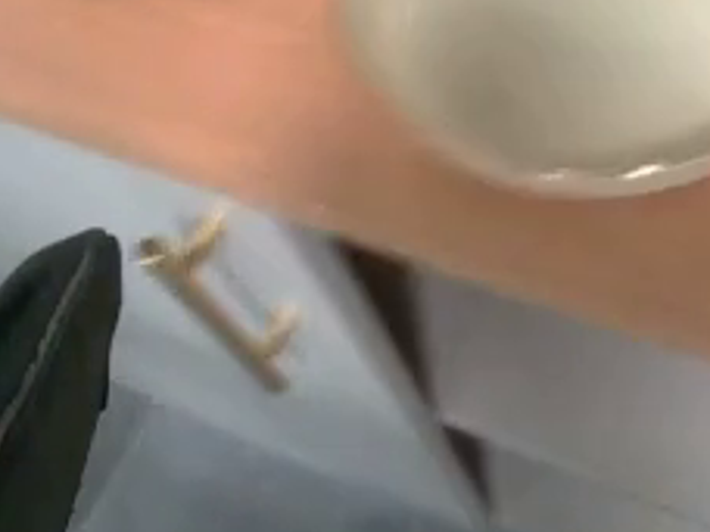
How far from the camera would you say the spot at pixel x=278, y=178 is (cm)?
28 centimetres
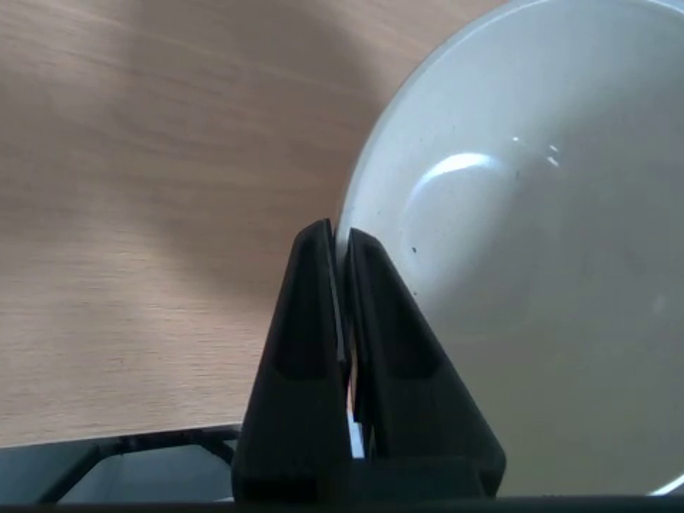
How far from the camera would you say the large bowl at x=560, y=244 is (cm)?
17 centimetres
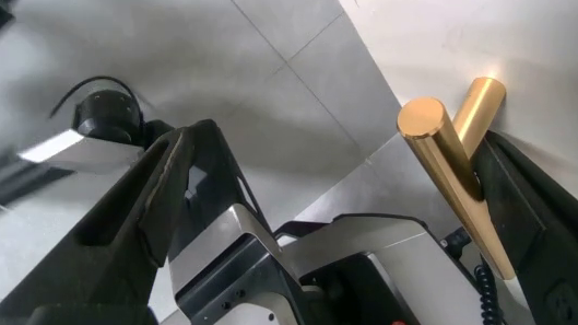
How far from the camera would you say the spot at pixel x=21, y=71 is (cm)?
58 centimetres
